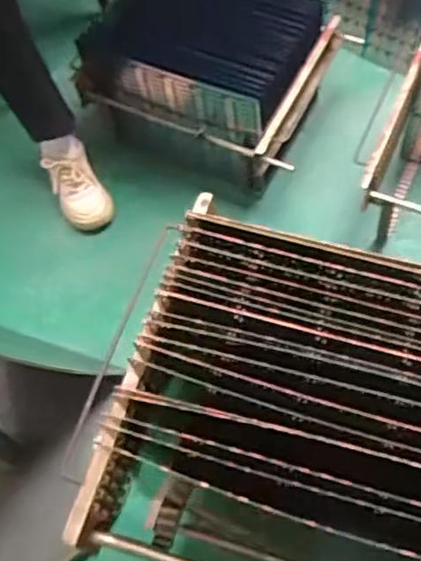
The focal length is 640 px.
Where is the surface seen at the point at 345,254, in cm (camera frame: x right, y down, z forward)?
(13.9, -2.7, 64.5)

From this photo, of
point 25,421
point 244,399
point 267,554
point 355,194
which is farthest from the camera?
point 355,194

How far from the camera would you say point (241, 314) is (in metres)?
0.634

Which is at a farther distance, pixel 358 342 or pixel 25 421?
pixel 25 421

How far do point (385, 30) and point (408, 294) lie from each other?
1171mm

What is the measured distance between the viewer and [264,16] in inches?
49.06

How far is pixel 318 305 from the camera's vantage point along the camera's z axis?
2.066 ft

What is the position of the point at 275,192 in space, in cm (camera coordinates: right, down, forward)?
(16.5, -22.3, 159.4)

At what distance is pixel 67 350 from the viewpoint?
131.6cm

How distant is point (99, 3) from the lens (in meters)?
1.688

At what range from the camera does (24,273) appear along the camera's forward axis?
137.1 cm

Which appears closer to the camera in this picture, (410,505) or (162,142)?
(410,505)

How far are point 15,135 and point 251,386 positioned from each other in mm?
1113

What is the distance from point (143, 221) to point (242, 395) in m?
0.894

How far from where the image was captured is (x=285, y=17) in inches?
49.36

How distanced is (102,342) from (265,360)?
0.744 m

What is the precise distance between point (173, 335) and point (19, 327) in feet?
2.528

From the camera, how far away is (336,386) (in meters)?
0.591

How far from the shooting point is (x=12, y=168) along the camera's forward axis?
151.3cm

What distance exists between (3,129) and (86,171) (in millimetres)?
267

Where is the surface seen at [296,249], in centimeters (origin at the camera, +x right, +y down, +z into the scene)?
(9.0, -3.2, 65.6)

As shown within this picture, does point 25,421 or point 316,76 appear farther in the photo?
point 316,76

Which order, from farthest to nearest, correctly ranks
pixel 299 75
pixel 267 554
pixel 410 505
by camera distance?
pixel 299 75
pixel 267 554
pixel 410 505
